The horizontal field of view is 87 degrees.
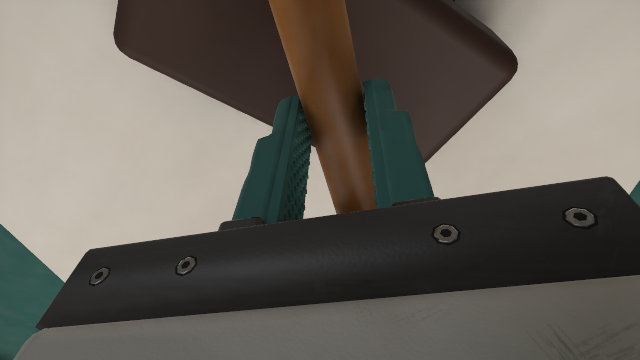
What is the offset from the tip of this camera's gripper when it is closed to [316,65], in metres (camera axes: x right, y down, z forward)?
(-0.008, -0.008, -0.030)

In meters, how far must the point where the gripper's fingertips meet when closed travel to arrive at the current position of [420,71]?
0.08

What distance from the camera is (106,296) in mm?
68

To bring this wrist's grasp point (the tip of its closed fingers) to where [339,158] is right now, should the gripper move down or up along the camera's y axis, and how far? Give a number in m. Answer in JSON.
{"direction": "down", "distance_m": 0.022}

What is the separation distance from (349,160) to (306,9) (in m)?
0.06

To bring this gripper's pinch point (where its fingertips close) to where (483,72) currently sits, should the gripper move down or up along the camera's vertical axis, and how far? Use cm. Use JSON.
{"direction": "up", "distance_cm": 3.1}

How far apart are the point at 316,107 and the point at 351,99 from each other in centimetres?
1.4

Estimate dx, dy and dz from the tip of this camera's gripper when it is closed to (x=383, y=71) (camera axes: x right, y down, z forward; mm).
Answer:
(30, -32, 50)

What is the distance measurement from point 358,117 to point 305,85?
2.6 cm

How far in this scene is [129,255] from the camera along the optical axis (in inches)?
2.96

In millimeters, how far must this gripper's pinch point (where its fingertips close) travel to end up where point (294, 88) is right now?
68

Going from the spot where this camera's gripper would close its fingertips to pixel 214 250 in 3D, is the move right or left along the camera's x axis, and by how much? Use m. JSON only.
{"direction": "left", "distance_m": 0.029}

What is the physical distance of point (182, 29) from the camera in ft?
0.61

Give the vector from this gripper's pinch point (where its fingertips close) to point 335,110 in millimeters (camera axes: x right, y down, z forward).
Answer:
(-1, 5, -19)

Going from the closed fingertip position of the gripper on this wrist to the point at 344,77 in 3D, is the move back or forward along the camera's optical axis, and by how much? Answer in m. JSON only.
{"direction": "back", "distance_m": 0.026}

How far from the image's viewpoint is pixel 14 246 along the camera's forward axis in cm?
45.8

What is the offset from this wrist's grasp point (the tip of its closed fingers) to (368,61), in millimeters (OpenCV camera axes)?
(21, -37, 46)

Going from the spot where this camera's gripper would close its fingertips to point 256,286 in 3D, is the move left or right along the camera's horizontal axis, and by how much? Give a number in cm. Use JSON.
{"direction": "left", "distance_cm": 1.9}

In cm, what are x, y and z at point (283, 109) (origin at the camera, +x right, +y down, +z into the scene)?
(-1.5, -2.9, 13.7)

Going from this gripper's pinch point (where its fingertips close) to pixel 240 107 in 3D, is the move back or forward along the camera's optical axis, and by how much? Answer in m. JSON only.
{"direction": "forward", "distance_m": 0.071}
